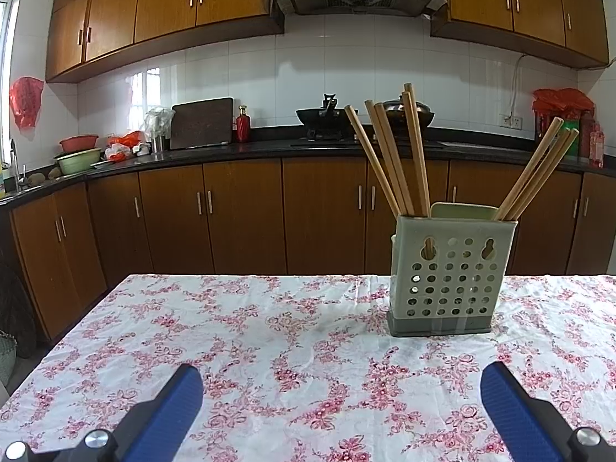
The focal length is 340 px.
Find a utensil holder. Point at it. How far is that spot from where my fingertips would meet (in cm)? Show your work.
Where the fingertips would meet: at (342, 362), depth ~ 13.1 cm
Utensil holder: at (444, 280), depth ~ 35.7 cm
Ahead = object depth - fingertip depth = 35.7 - 13.1 = 22.6 cm
Right of the fingertips ~ 11.0 cm
Down from the fingertips ~ -2.7 cm
Distance = sqrt(ahead**2 + right**2 + down**2) = sqrt(22.6**2 + 11.0**2 + (-2.7)**2) = 25.3 cm
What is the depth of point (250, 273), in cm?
164.0
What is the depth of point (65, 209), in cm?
127.4
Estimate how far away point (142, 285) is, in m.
0.487
